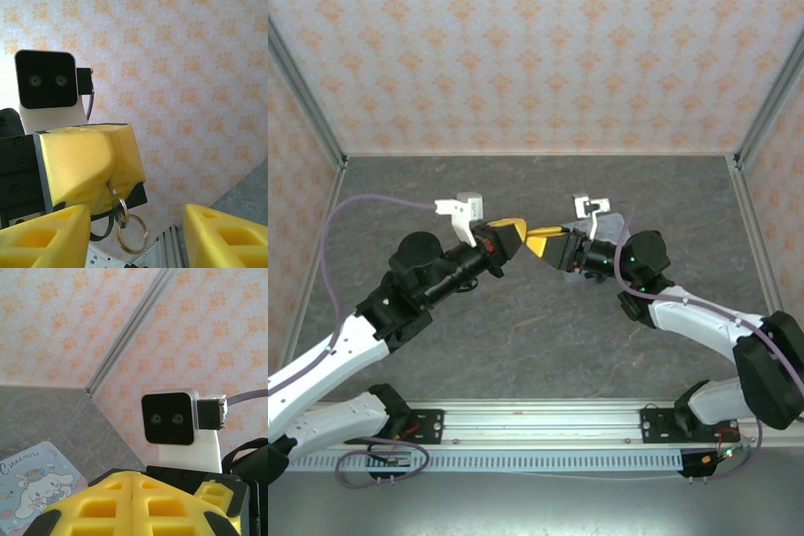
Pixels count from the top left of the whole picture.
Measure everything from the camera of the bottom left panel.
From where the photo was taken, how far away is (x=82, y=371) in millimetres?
872

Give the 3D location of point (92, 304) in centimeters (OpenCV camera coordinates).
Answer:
(-12.5, -29.7, 68.9)

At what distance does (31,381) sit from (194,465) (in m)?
0.686

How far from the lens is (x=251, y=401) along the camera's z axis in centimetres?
65.5

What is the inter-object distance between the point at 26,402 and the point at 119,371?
1.256 feet

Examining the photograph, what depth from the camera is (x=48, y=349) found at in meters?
0.697

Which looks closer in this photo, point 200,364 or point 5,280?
point 5,280

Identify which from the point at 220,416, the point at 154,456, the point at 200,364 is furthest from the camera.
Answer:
the point at 154,456

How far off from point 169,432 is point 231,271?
694 millimetres

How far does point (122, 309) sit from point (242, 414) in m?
0.512

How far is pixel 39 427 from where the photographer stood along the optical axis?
597 millimetres

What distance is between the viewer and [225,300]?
687 mm

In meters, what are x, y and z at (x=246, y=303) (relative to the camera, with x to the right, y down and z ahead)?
(0.321, -0.283, 0.657)

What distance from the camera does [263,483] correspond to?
0.670 ft

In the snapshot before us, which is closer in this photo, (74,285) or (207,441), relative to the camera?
(207,441)

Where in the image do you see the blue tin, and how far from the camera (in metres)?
(21, 490), 0.357 metres

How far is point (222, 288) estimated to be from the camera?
27.13 inches

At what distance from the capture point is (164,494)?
0.242 ft
